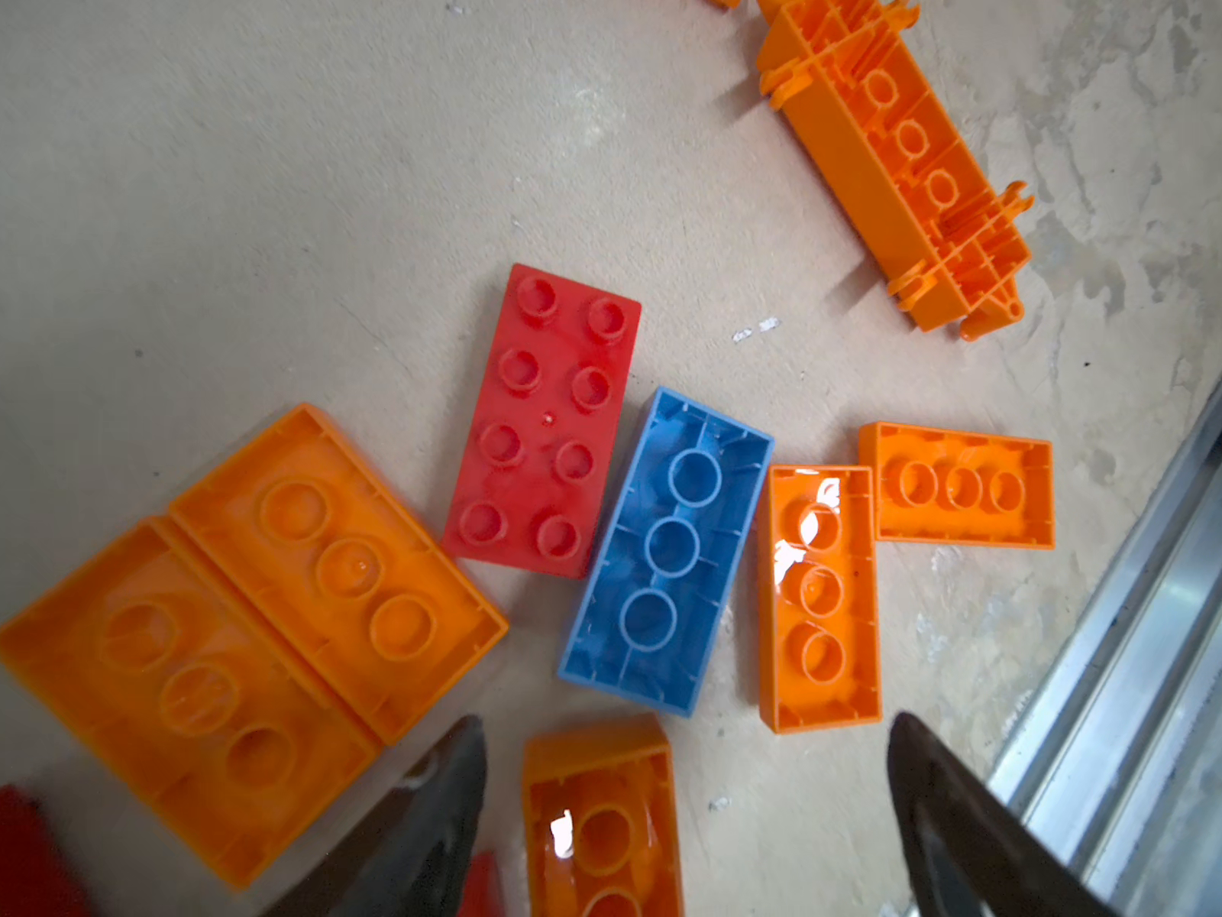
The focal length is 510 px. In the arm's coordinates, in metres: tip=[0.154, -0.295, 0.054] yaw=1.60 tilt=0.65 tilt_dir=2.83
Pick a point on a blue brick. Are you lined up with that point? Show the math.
Blue brick: pixel (667, 552)
Going straight down, the gripper lands at: (657, 700)
Offset right in the image ≈ 0.003 m
Offset up in the image ≈ 0.030 m
Image right, in the arm's axes = (cos(yaw), sin(yaw)) = (cos(1.60), sin(1.60)) = (-0.029, 1.000)
Image up, in the arm's axes = (-sin(yaw), cos(yaw)) = (-1.000, -0.029)
Move = offset right · image right + offset up · image up = 0.003 · (-0.029, 1.000) + 0.030 · (-1.000, -0.029) = (-0.030, 0.002) m
Target = tip + move = (0.154, -0.295) + (-0.030, 0.002) = (0.124, -0.293) m
Length of the move = √((-0.030)² + 0.002²) = 0.030 m
Lined up (within 0.02 m)? 0.030 ≥ 0.02, so no
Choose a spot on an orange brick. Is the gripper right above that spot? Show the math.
Orange brick: pixel (600, 818)
Going straight down, the gripper lands at: (657, 700)
Offset right in the image ≈ -0.012 m
Offset up in the image ≈ -0.024 m
Image right, in the arm's axes = (cos(yaw), sin(yaw)) = (cos(1.60), sin(1.60)) = (-0.029, 1.000)
Image up, in the arm's axes = (-sin(yaw), cos(yaw)) = (-1.000, -0.029)
Move = offset right · image right + offset up · image up = -0.012 · (-0.029, 1.000) + (-0.024) · (-1.000, -0.029) = (0.024, -0.011) m
Target = tip + move = (0.154, -0.295) + (0.024, -0.011) = (0.178, -0.306) m
Length of the move = √(0.024² + (-0.011)²) = 0.026 m
Lined up (within 0.02 m)? 0.026 ≥ 0.02, so no
